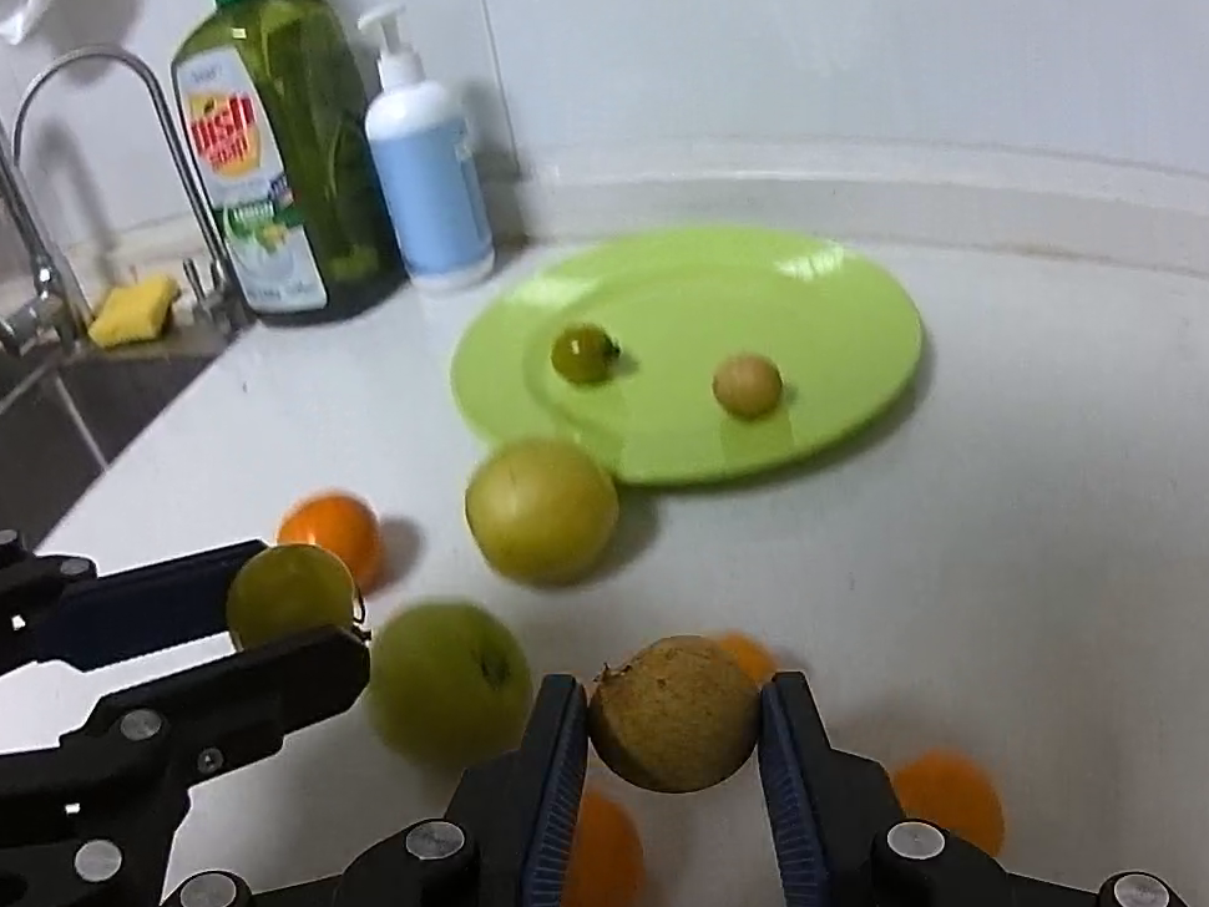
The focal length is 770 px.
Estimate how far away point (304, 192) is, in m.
0.401
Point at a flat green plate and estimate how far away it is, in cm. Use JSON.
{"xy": [824, 305], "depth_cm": 37.6}
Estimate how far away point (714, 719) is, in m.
0.112
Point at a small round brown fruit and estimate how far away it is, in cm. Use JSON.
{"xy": [674, 713], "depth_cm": 11.1}
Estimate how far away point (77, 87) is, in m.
0.502
